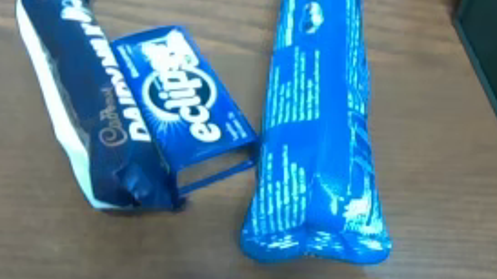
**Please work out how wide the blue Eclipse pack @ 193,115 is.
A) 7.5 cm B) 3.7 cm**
B

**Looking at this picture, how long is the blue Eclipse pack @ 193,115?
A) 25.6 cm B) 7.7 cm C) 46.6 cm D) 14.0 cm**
B

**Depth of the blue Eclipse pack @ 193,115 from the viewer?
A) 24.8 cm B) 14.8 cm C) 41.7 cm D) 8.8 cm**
A

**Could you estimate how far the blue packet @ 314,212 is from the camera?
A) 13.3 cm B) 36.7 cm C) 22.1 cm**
C

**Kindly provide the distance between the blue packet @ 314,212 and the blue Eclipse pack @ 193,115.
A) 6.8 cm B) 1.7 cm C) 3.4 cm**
A

